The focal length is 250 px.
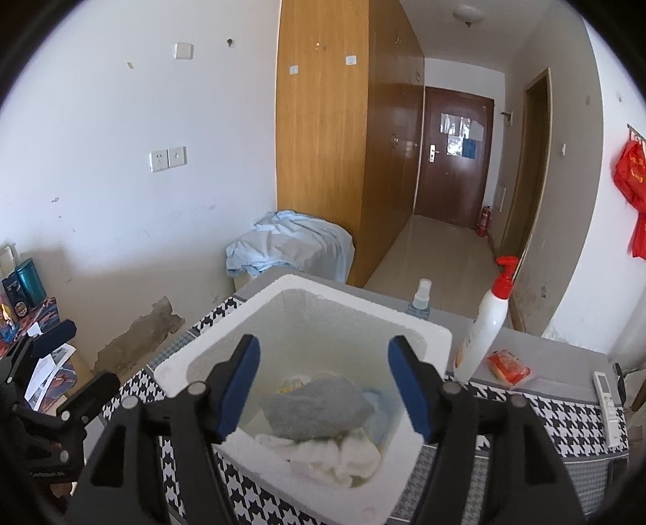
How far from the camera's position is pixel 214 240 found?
3.985 ft

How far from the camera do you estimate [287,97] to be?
120.0 cm

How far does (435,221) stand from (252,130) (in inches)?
119.26

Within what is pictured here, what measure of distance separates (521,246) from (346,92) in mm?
2205

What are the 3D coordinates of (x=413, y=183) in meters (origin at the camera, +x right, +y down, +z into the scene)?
(1.196, -1.214, 2.998)

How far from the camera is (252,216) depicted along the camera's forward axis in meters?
1.431

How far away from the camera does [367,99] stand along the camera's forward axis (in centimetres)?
103.1

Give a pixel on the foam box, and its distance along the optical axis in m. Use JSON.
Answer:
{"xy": [420, 323], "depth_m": 0.203}

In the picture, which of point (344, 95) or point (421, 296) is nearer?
point (421, 296)

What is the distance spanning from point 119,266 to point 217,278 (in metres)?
0.599

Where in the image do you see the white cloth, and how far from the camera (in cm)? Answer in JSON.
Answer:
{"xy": [343, 454], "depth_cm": 10.8}

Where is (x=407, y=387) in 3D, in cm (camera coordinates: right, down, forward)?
(3.2, 4.3, 8.5)

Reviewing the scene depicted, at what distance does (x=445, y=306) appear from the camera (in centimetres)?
168.9

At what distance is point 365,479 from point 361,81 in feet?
4.713

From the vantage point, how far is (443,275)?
207.9 centimetres

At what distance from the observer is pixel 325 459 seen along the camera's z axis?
0.105 metres

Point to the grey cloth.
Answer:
(317, 406)

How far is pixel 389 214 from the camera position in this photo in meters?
2.091

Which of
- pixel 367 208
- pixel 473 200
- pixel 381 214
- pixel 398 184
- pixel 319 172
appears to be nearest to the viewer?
pixel 319 172
